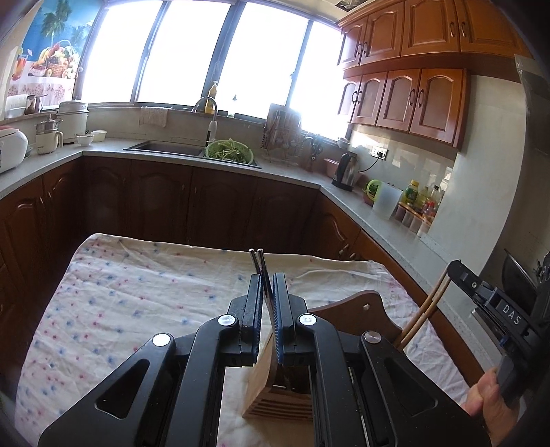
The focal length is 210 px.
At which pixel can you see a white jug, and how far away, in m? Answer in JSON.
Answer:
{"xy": [386, 201], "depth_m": 0.900}

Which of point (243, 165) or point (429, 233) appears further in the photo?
point (243, 165)

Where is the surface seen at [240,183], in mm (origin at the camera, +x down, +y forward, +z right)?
(-224, 1099, -127)

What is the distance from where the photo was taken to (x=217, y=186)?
1.084 meters

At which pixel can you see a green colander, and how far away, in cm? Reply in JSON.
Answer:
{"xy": [229, 151], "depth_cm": 125.4}

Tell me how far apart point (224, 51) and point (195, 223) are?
1.416 metres

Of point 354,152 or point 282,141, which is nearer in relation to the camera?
point 282,141

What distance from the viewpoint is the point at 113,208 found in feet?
3.309

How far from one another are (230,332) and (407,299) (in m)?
0.560

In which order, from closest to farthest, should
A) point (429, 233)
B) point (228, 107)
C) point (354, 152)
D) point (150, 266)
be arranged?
point (150, 266)
point (429, 233)
point (228, 107)
point (354, 152)

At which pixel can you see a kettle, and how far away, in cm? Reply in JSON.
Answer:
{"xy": [345, 171], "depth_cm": 122.0}

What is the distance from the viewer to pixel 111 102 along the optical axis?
121.4 centimetres

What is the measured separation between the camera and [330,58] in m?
1.406

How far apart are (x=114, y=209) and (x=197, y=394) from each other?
4.271 feet

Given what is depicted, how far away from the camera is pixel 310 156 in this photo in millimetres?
1469

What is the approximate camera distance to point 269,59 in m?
1.380

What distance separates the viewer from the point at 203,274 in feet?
1.253

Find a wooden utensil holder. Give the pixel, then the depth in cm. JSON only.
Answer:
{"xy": [271, 382], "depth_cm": 12.3}

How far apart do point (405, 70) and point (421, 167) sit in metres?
0.605

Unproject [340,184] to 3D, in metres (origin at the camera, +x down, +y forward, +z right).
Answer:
(-0.257, 1.250, 0.471)

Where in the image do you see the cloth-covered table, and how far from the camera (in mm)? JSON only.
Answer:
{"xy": [137, 295], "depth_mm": 292}

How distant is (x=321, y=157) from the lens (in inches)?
60.59

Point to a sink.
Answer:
(165, 147)
